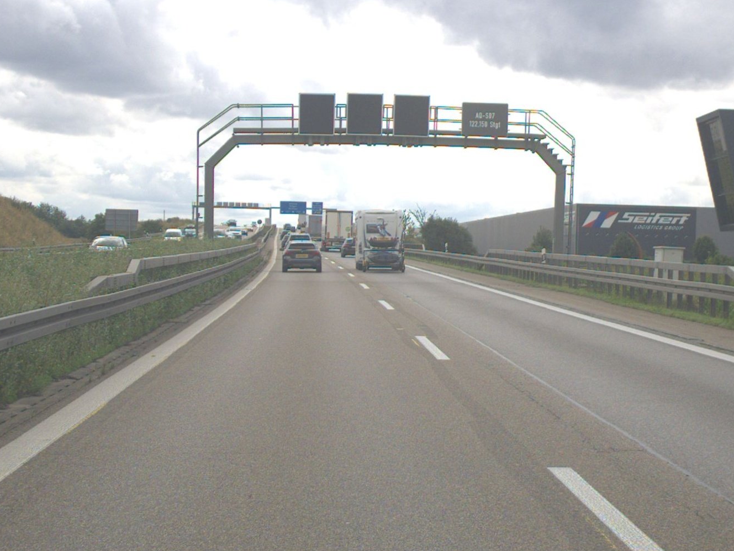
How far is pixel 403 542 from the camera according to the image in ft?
32.3

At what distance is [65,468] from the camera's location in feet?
42.2

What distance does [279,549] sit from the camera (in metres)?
9.67

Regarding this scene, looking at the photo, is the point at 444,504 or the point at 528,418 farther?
the point at 528,418

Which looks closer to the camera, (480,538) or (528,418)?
(480,538)

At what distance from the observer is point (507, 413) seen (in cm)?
1730

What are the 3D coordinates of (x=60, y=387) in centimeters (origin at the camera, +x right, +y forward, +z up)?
(-302, 1865, -109)

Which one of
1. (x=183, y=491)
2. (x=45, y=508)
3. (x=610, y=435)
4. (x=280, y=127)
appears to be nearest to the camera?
(x=45, y=508)

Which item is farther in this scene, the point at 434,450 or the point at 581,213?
the point at 581,213

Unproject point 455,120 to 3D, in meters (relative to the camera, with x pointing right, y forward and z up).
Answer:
(3.43, 73.34, 5.97)

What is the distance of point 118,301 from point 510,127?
163ft

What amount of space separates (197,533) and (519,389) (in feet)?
32.8

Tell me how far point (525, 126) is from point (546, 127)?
33.1 inches

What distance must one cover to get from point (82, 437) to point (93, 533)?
15.7ft

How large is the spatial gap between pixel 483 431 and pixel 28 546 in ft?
21.4

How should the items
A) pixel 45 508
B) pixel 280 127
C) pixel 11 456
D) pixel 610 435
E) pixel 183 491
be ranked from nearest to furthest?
pixel 45 508, pixel 183 491, pixel 11 456, pixel 610 435, pixel 280 127

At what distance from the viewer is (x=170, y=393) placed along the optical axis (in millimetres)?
19075

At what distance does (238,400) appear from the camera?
60.3ft

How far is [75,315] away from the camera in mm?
20690

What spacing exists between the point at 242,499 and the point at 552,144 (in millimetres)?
63274

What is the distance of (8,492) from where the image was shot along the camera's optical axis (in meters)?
11.7

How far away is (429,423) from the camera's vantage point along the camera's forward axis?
16200 millimetres

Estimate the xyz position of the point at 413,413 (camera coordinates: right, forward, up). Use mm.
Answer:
(421, 17226, -1246)
